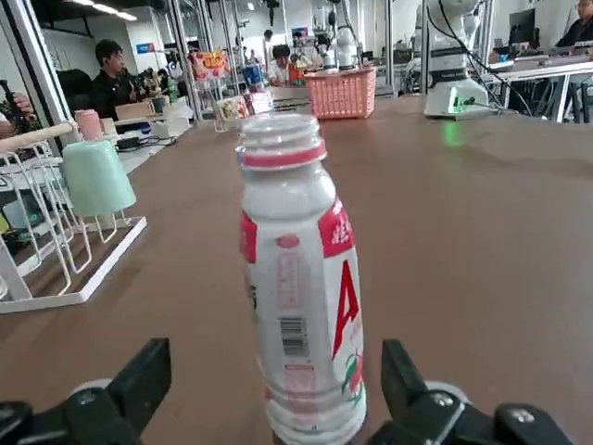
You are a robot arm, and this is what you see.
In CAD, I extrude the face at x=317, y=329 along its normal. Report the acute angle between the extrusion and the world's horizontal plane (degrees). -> 5 deg
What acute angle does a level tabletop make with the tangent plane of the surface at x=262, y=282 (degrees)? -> 85 deg
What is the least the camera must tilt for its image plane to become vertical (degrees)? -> 24 deg
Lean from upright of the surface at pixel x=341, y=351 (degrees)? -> 4 deg
